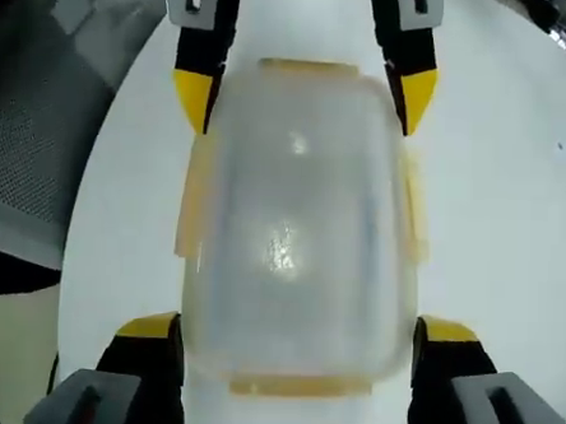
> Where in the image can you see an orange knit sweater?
No orange knit sweater in view, so I can't say.
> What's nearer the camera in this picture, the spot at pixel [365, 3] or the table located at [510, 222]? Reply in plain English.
The table located at [510, 222].
